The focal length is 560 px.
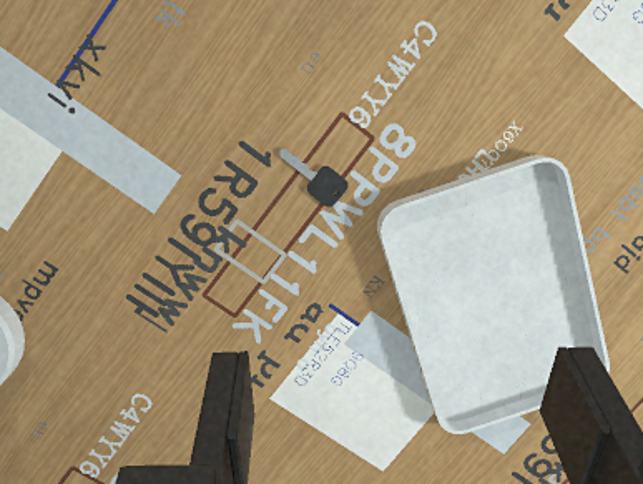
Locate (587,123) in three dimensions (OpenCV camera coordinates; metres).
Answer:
(0.204, -0.091, 0.430)

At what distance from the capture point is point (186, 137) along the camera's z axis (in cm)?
40.9

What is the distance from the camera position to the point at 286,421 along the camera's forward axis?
47.9 cm

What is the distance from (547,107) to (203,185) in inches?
10.46

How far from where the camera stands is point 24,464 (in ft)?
1.542

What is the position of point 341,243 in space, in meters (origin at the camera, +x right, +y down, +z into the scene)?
(0.016, 0.001, 0.440)

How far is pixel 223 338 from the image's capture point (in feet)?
1.489

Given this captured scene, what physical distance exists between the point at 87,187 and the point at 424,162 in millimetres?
252

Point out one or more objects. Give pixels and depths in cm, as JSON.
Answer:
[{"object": "key", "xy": [319, 180], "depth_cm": 42.1}, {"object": "tray", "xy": [492, 288], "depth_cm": 45.7}]

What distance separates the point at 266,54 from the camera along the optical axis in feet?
1.304

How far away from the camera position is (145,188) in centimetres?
41.7

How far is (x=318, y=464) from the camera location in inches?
19.38

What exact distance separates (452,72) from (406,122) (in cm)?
4.9

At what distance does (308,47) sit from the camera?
398mm
